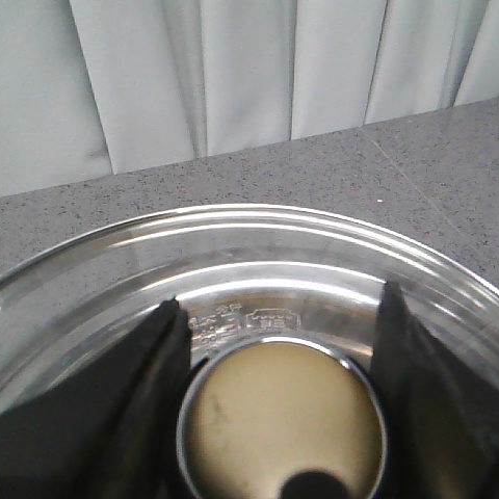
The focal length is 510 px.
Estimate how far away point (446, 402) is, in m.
0.085
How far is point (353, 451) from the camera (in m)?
0.096
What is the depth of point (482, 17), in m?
0.561
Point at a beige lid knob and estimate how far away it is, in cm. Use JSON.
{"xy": [279, 410], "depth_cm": 10.0}
